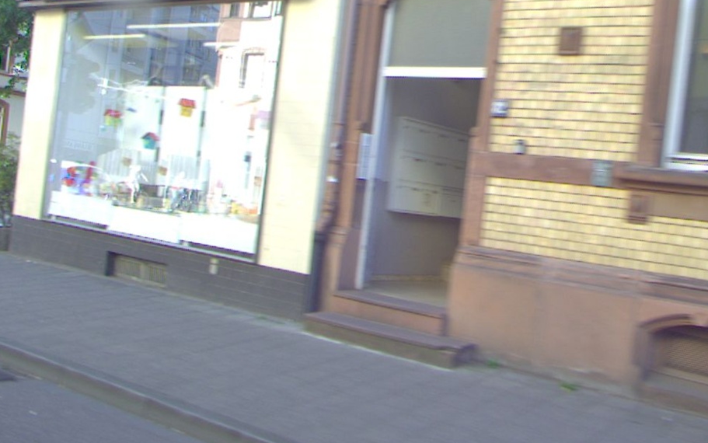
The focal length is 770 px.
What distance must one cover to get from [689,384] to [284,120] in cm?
464

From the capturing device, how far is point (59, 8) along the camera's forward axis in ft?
34.9

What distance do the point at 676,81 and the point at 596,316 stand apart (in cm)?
191

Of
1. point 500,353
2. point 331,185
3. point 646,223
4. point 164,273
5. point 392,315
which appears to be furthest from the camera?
point 164,273

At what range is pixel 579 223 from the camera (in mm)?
6111

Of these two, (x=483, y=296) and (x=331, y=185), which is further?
(x=331, y=185)

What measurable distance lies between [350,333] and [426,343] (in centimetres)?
79

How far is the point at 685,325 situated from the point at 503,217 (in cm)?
179

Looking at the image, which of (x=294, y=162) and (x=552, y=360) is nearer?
(x=552, y=360)

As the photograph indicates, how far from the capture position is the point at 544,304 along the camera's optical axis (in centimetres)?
616

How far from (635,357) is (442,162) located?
13.5 ft

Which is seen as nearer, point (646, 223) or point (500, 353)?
point (646, 223)

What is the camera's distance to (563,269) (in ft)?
20.1

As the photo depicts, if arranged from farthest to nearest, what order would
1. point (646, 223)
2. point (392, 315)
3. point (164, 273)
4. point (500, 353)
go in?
point (164, 273) > point (392, 315) > point (500, 353) > point (646, 223)

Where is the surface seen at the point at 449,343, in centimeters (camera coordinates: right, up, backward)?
(83, -101, -652)

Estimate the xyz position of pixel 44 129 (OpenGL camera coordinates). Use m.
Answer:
(-4.03, 1.18, -10.84)

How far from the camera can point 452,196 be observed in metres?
9.43

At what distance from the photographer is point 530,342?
6244mm

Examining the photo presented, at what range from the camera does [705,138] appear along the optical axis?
31.2 ft

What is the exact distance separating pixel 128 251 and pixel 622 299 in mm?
6082

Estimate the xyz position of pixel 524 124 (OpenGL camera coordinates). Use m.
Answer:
(1.47, 0.80, -6.46)

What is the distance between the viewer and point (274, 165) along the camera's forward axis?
26.6ft

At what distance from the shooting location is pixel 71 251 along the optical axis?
405 inches
